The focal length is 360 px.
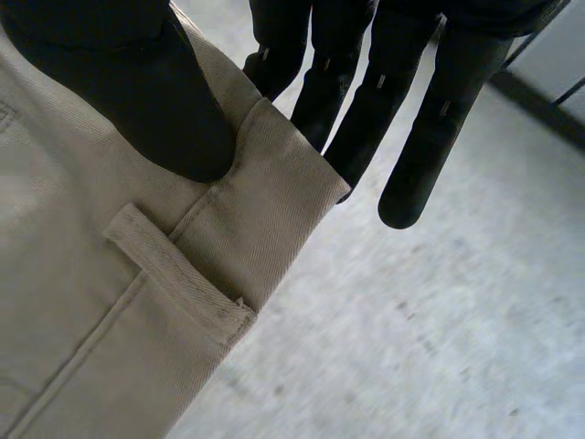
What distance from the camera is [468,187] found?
33.64 inches

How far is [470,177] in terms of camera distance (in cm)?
87.5
